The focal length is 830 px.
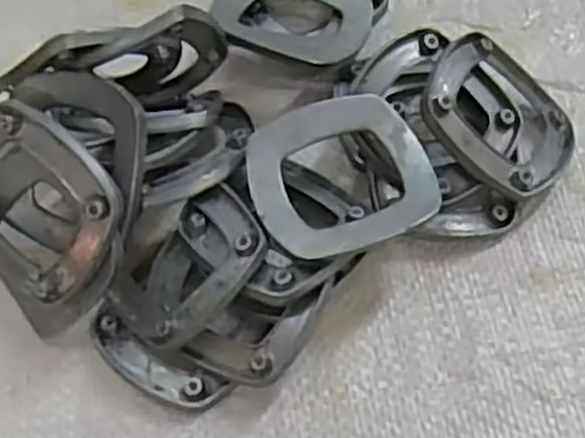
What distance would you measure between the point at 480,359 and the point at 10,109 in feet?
0.576

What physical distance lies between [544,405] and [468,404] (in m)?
0.025

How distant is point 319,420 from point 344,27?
6.21 inches

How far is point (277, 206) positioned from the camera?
27.9cm

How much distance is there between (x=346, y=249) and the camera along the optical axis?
10.58 inches

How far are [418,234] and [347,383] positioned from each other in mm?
61

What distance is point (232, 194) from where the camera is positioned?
288 millimetres

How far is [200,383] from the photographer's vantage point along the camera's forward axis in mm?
279

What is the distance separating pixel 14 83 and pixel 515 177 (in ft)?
0.582

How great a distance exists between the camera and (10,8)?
1.207 feet

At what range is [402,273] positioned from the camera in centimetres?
30.0

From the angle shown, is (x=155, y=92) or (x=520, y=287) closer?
(x=520, y=287)

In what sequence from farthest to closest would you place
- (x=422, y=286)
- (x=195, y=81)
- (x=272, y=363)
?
(x=195, y=81)
(x=422, y=286)
(x=272, y=363)

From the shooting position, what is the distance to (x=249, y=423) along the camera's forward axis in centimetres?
27.8

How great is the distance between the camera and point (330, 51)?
1.062 ft

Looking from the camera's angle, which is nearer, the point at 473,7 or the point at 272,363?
the point at 272,363

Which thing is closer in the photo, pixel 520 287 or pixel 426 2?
pixel 520 287

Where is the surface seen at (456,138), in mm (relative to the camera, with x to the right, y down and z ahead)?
(59, -29, 295)

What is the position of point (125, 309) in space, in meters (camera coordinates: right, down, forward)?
(-0.057, 0.031, 0.289)

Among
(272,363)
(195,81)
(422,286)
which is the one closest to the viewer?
(272,363)

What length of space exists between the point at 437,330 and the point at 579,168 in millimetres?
87

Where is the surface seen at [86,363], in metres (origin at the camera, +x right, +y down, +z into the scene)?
(-0.071, 0.050, 0.290)

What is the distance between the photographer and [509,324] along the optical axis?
28.8cm
